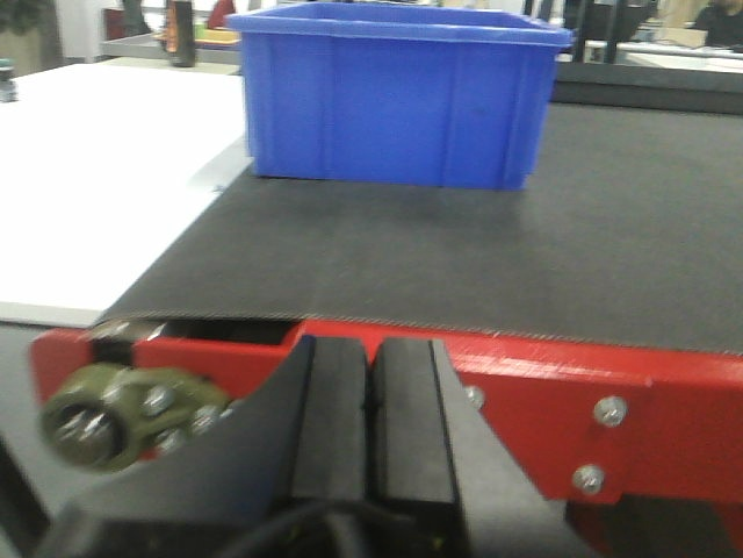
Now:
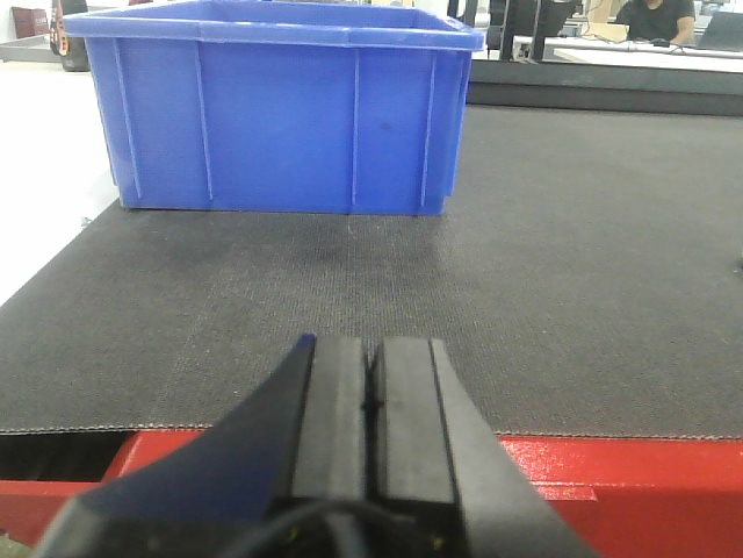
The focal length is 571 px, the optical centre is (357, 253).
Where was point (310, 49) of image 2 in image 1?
[420, 44]
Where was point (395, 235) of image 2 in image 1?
[482, 204]
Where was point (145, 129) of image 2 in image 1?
[278, 109]
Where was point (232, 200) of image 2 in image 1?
[343, 171]
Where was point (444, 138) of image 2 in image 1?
[528, 123]
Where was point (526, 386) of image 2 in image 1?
[597, 312]
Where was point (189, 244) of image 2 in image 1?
[312, 203]
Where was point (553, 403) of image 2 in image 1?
[619, 324]
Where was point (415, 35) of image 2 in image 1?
[510, 32]
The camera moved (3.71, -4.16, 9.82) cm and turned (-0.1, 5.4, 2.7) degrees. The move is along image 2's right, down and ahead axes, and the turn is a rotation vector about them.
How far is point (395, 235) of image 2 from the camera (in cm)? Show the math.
Match in image 1: (482, 204)
Lens distortion: small
With the camera's turn undone = (482, 204) rotated by (0.1, -5.4, -2.7) degrees = (424, 199)
Parallax in y = 199 - 235 = -36 px
Pixels from centre = 199 - 253 = -54 px
Depth = (focal length · move down - pixels from centre · move ahead) / parallax = (571 · (-4.16) - (-54) · 9.82) / (-36) = (-2375.36 - (-530.28)) / (-36) = -1845.08 / (-36) = 51.3 cm
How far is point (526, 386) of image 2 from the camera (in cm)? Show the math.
Match in image 1: (597, 312)
Lens distortion: small
With the camera's turn undone = (597, 312) rotated by (0.1, -5.4, -2.7) degrees = (538, 299)
Parallax in y = 299 - 386 = -87 px
Pixels from centre = 299 - 253 = 46 px
Depth = (focal length · move down - pixels from centre · move ahead) / parallax = (571 · (-4.16) - 46 · 9.82) / (-87) = (-2375.36 - 451.72) / (-87) = -2827.08 / (-87) = 32.5 cm
